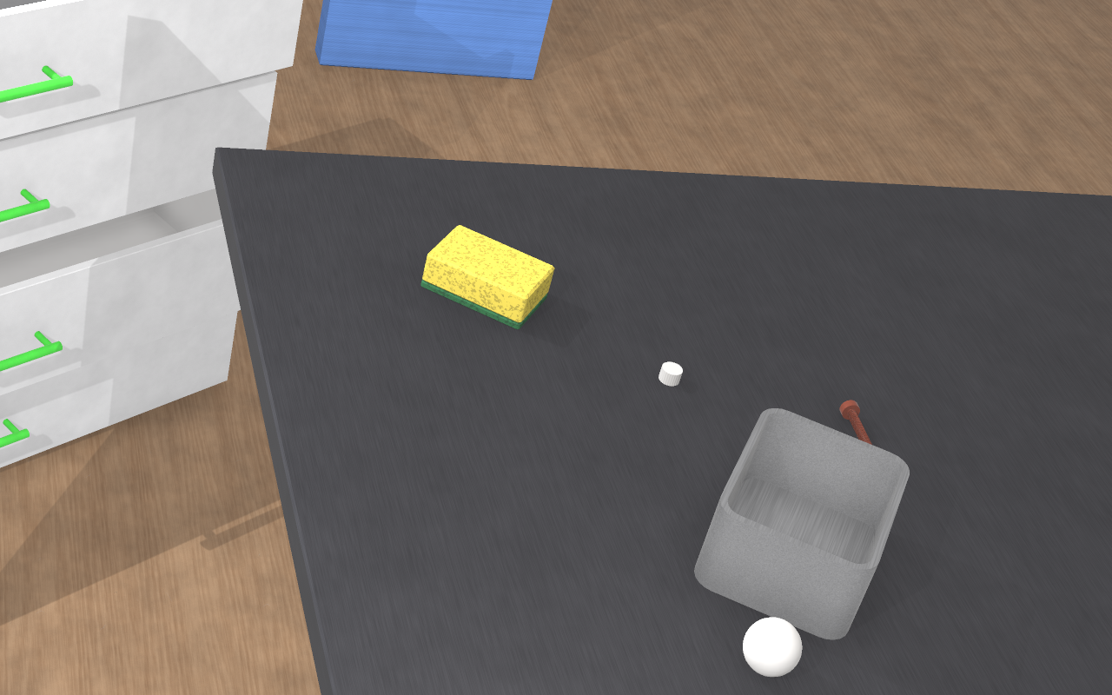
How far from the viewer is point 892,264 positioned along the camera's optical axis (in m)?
1.718

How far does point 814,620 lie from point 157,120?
111.9cm

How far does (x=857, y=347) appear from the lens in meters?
1.592

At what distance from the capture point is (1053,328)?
1.690 metres

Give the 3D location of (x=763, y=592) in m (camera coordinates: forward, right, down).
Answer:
(1.283, 0.145, 0.172)

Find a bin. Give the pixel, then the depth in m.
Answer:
[810,506], 1.395 m

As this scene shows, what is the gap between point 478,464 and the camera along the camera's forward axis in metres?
1.352

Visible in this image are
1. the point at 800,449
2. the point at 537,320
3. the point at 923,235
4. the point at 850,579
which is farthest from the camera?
the point at 923,235

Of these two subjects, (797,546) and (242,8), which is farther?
(242,8)

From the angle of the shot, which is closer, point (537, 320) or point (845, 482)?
point (845, 482)

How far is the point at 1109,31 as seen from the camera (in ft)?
13.758

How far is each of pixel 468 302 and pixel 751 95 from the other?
212.3cm

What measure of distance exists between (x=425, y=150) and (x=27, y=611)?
1.249 meters

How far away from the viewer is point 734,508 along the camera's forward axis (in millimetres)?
1373

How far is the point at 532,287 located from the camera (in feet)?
4.898

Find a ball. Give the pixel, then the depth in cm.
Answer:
(772, 646), 121.7 cm

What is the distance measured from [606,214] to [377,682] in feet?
2.082

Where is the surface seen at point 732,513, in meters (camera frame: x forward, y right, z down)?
(1.262, 0.122, 0.115)

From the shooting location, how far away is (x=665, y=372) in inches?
58.25
